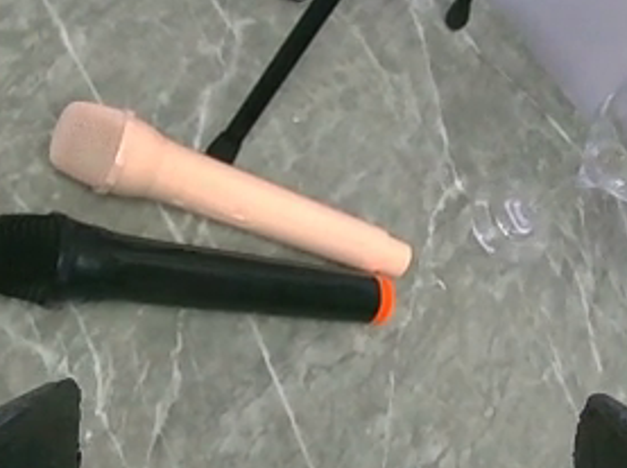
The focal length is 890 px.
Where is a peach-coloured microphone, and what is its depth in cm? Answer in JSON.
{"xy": [109, 150], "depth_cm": 47.7}
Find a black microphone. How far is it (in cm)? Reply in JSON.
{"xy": [55, 258], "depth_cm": 43.7}
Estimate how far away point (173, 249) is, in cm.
48.8
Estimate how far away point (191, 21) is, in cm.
59.1
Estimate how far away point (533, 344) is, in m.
0.662
